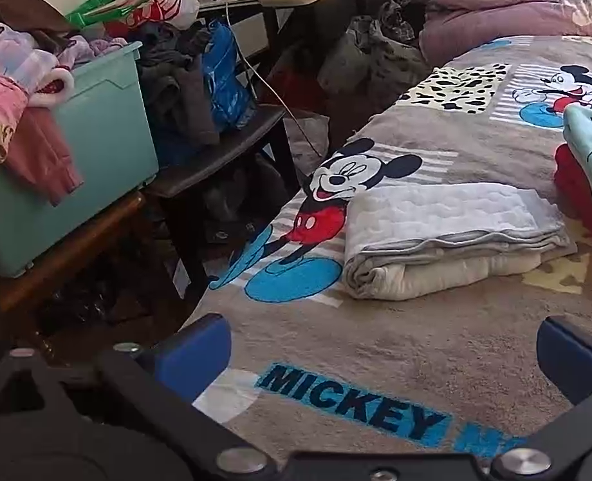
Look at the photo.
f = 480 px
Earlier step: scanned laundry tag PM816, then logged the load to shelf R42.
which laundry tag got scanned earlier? PM816
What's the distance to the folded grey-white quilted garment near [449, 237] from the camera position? 48.4 centimeters.
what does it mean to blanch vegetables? Boil briefly, then chill in ice water
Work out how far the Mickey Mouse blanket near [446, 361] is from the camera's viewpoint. 40.8 centimeters.
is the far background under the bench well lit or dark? Dark, in shadow
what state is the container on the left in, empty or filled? It is filled to the top with clothes.
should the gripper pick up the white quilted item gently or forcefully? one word Gently
